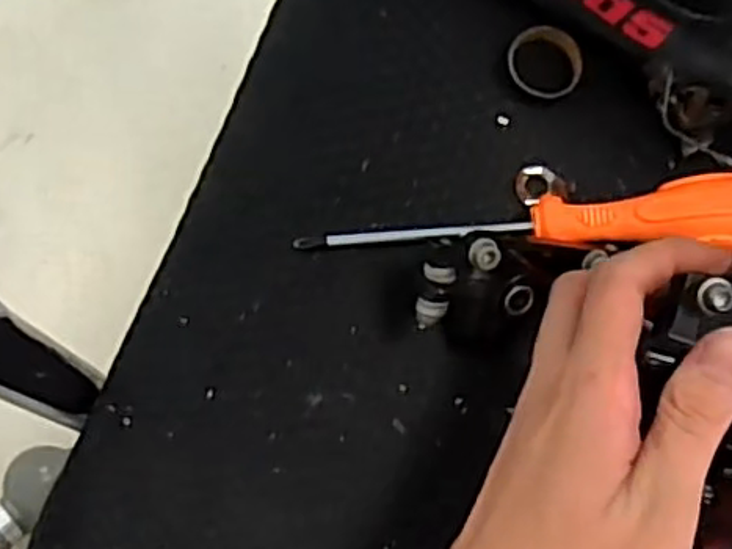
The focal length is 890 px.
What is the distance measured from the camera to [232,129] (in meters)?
0.394

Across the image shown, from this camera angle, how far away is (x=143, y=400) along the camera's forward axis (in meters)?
0.367

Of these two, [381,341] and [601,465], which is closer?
[601,465]

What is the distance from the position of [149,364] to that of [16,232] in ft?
1.769

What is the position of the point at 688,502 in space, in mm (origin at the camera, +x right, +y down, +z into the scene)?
(92, 65, 248)

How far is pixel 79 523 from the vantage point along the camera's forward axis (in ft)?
1.187

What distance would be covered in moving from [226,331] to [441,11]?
0.167 metres

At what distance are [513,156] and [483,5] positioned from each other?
69mm

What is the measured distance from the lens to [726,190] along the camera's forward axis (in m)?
0.345

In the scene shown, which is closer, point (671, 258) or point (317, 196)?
point (671, 258)

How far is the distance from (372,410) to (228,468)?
61 millimetres

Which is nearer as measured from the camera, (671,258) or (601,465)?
(601,465)

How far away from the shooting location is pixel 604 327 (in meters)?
0.270

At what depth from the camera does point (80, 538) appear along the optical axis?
0.361m

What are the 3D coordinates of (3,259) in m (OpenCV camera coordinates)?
(-0.333, -0.014, 0.838)

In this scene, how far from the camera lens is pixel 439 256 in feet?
1.060

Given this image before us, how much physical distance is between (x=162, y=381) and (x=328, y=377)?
0.224ft

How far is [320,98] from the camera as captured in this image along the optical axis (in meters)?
0.386

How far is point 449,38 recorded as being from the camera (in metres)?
0.387

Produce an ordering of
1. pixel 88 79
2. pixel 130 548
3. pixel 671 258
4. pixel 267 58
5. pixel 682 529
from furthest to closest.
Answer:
pixel 88 79
pixel 267 58
pixel 130 548
pixel 671 258
pixel 682 529

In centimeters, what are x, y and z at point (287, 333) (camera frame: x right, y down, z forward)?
(-3.2, 2.4, 36.5)

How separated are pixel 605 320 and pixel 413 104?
153 mm

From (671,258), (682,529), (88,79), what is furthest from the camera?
(88,79)
